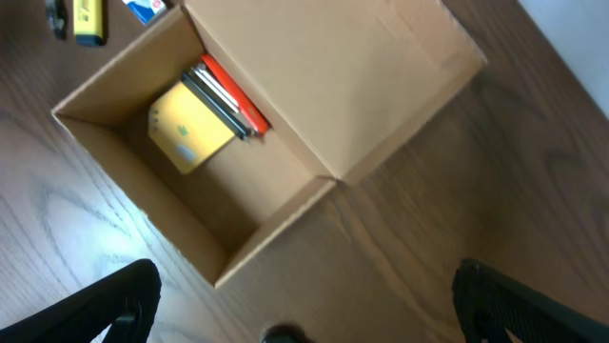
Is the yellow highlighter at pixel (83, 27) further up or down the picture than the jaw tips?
up

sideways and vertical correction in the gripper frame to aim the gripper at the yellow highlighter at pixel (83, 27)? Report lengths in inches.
left 9.1 inches, up 2.9 inches

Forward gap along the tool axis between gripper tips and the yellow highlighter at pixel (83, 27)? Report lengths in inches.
about 11.0 inches

